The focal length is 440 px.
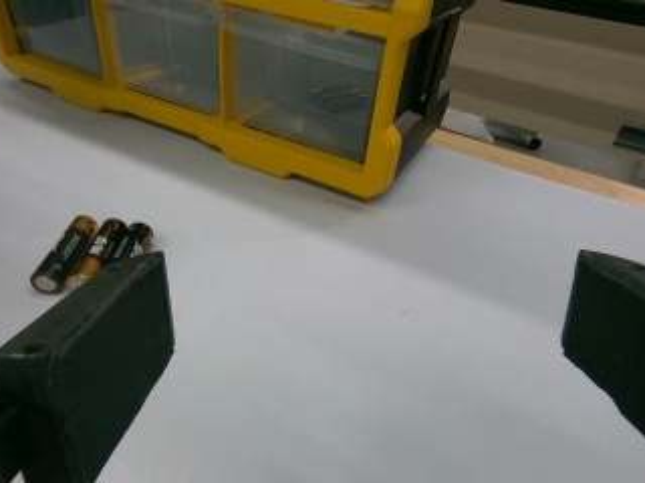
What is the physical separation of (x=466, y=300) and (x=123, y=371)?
19.6 cm

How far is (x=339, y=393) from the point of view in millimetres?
183

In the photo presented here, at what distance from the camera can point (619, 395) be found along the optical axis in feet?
0.277

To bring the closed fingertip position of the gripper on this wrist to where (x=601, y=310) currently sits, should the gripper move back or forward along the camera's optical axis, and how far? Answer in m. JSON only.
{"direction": "back", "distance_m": 0.024}

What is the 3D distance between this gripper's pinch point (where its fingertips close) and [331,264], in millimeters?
136

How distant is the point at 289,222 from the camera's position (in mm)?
276

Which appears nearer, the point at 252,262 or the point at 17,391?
the point at 17,391

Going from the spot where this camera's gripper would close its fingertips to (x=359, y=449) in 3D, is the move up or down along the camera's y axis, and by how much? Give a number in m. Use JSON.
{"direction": "down", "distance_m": 0.070}

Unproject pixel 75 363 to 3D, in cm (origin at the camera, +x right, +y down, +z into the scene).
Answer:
(-3.4, 1.7, 6.1)

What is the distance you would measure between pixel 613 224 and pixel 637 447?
7.55 inches

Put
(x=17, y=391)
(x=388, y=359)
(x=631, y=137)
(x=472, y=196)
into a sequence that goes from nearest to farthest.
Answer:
(x=17, y=391) → (x=388, y=359) → (x=472, y=196) → (x=631, y=137)

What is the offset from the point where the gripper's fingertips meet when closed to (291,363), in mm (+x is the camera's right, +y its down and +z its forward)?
(-24, 45, 80)

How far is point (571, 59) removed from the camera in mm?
1146

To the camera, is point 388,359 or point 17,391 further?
point 388,359

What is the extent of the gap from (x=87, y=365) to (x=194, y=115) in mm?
305

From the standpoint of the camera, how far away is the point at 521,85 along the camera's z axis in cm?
124.1

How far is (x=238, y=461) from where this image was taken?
156mm

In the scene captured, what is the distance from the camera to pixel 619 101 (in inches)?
45.03

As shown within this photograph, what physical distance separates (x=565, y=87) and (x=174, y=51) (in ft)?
3.917

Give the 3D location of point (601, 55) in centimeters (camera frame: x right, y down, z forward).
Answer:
(72.1, -48.1, 111.1)

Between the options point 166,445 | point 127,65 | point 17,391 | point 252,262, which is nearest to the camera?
point 17,391

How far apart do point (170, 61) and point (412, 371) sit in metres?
0.288

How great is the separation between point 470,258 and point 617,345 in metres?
0.185

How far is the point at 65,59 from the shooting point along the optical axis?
0.389 m

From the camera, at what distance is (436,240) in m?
0.278

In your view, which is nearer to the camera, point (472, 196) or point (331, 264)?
point (331, 264)

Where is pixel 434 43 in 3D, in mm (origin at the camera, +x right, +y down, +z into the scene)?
(76, -134, 294)
